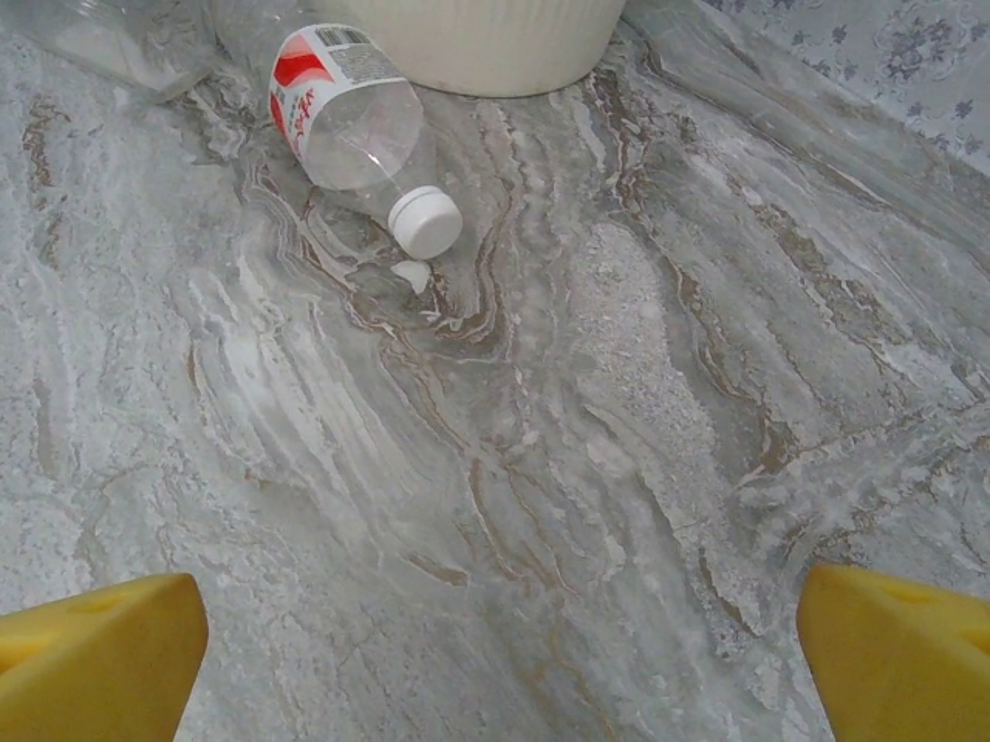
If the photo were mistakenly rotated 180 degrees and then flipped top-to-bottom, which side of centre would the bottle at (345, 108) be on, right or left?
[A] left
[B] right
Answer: [B] right
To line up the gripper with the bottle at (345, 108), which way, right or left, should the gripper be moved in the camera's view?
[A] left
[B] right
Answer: [A] left
